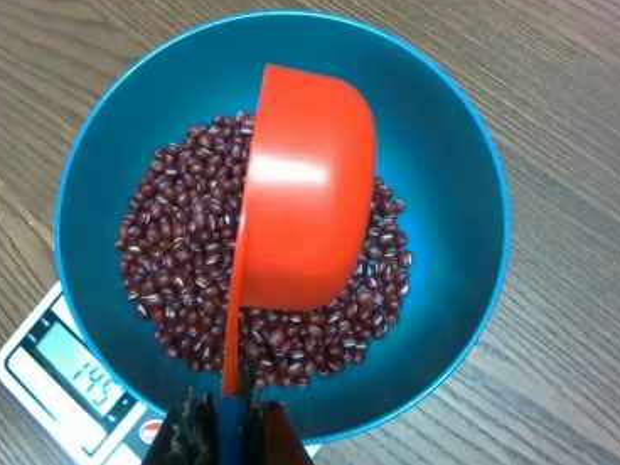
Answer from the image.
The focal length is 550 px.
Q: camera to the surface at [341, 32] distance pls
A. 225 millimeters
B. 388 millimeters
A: A
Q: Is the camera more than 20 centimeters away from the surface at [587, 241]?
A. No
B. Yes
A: B
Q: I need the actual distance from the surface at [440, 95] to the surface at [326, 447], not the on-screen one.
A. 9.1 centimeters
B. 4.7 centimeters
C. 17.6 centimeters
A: C
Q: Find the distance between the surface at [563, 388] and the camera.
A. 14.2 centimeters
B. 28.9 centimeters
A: B
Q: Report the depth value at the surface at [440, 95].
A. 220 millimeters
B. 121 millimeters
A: A
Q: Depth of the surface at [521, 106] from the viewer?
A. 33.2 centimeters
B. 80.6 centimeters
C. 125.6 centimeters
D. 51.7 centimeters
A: A
